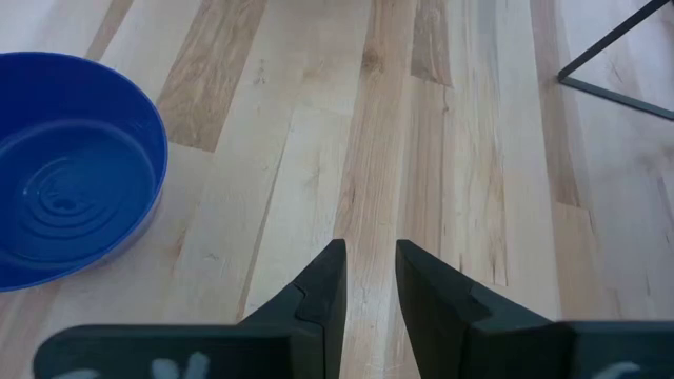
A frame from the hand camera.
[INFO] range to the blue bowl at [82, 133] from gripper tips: 196 millimeters
